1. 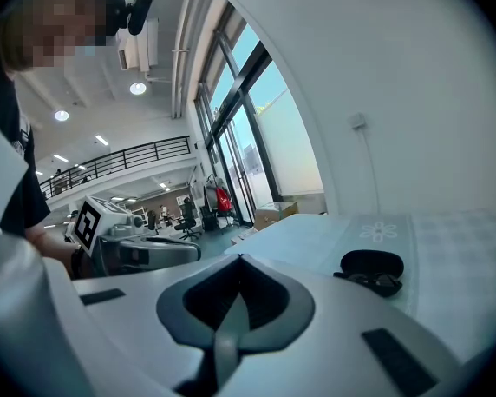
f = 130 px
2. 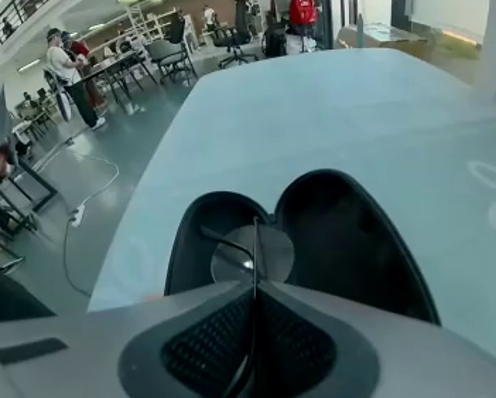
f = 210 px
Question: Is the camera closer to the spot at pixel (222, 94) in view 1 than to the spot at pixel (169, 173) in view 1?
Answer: yep

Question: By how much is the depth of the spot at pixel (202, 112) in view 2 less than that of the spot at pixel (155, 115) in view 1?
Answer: 336 centimeters

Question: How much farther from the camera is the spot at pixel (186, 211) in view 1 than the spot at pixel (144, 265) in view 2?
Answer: 321 centimeters

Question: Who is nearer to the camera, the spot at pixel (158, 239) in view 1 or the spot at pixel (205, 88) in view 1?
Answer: the spot at pixel (158, 239) in view 1

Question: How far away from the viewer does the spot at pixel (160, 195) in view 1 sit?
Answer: around 411 centimeters

